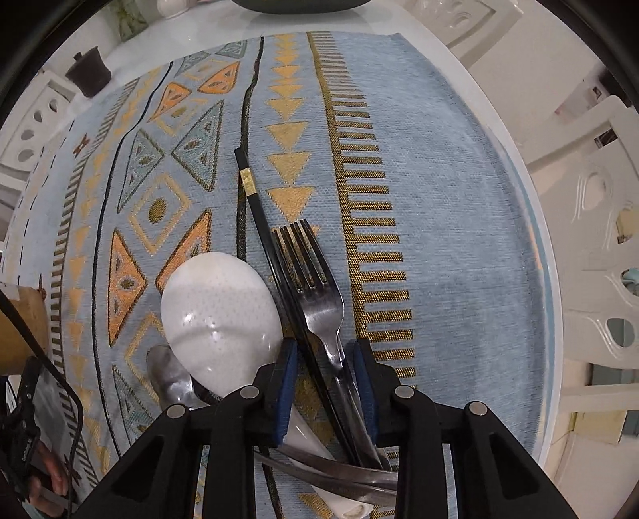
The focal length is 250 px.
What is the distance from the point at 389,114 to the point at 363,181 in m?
0.07

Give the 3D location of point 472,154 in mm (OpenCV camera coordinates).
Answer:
(114, -96, 141)

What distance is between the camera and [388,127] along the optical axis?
0.14 metres

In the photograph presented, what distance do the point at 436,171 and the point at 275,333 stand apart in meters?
0.14

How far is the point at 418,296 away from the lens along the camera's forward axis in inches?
5.01

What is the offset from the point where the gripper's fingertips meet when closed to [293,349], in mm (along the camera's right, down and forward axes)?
(-14, -6, -20)

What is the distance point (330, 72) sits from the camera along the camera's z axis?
0.534ft

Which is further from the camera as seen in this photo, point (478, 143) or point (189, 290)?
point (478, 143)

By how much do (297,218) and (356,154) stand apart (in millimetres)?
58

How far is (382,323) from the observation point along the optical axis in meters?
0.12

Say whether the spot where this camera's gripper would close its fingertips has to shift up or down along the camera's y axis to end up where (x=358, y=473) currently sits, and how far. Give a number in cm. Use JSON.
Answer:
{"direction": "down", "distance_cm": 6.1}

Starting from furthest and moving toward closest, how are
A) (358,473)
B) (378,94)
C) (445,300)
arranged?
(378,94)
(445,300)
(358,473)

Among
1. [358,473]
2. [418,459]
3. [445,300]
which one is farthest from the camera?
[445,300]

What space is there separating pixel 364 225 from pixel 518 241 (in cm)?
11.5

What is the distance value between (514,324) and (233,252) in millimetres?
181

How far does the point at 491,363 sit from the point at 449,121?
182 millimetres

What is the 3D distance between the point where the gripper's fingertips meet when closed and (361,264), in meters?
0.05

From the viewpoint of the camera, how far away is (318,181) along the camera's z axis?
0.452ft

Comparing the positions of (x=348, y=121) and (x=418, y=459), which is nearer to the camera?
(x=418, y=459)

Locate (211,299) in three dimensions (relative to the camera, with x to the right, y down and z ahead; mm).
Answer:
(-55, 8, 115)

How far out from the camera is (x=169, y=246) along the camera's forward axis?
13.4 centimetres

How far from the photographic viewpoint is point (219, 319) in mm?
113

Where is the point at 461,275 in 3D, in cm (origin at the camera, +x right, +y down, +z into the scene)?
(8.3, -0.4, 12.8)

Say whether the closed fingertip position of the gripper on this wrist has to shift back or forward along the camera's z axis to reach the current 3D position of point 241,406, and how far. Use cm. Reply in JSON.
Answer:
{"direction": "back", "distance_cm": 5.9}

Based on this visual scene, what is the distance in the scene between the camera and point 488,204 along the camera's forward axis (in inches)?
5.29

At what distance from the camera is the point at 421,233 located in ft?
0.43
